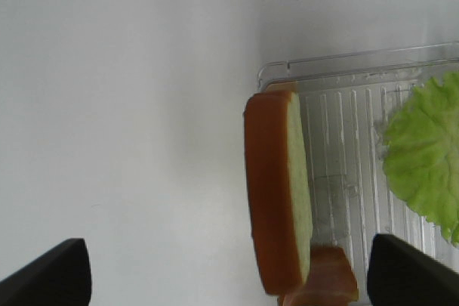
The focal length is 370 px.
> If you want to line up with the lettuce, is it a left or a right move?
right
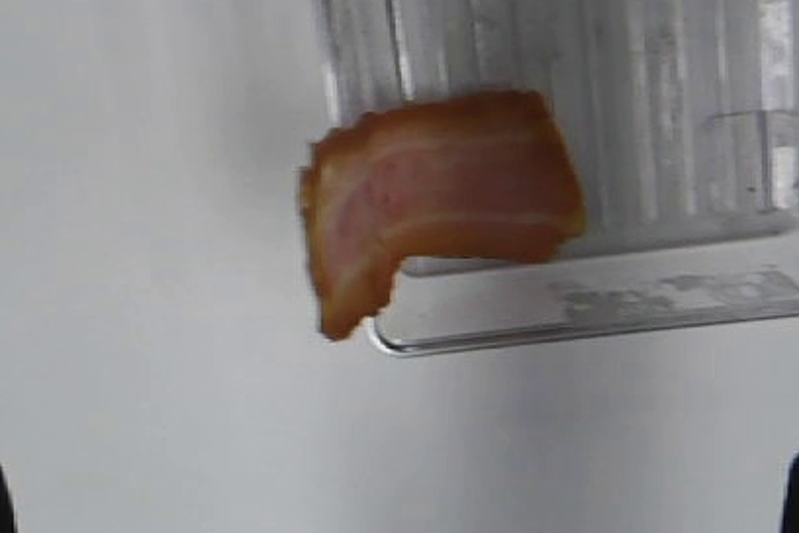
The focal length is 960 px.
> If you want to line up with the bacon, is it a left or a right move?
right
